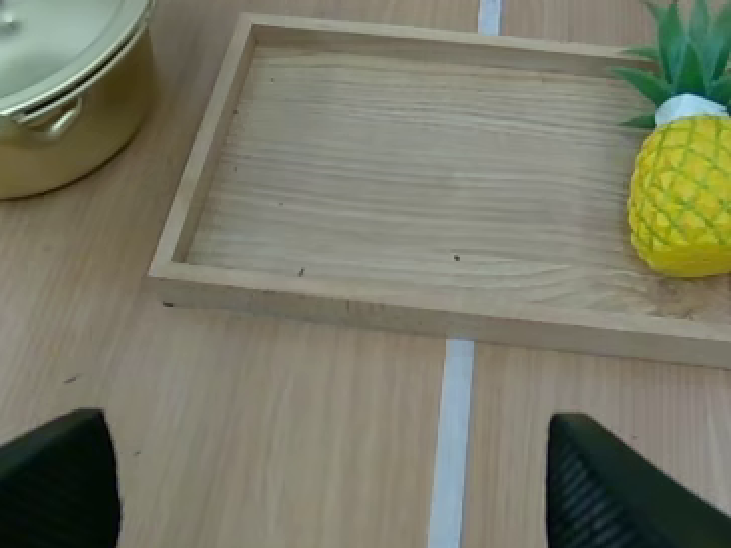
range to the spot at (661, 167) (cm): 30.2
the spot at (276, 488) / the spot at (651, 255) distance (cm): 17.6
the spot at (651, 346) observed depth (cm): 31.3
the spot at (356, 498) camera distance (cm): 30.4
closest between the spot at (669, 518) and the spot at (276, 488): spot at (669, 518)
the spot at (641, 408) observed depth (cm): 31.3
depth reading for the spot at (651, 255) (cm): 31.2
